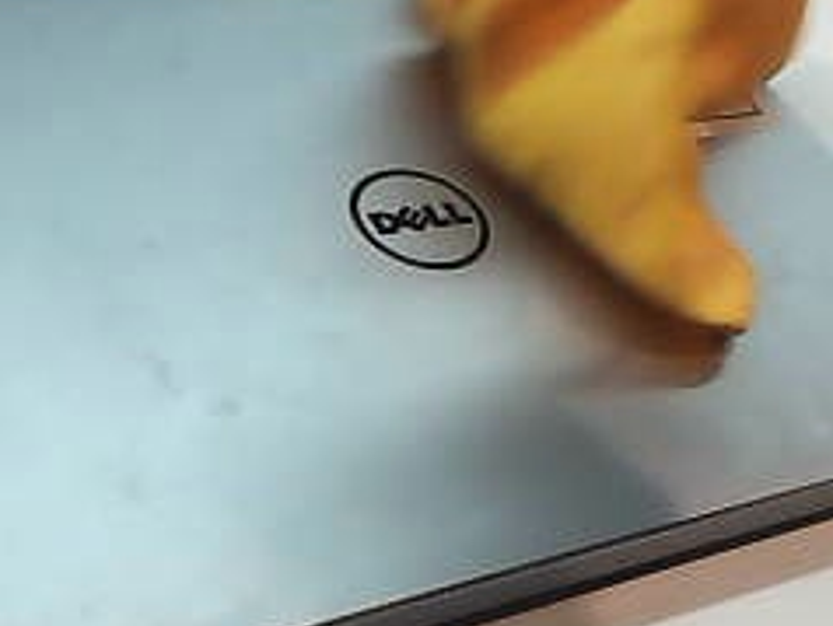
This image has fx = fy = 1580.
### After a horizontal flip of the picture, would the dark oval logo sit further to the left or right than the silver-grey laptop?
left

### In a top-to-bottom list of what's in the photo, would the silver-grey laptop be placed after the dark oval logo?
yes

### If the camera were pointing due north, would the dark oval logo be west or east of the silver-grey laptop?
east

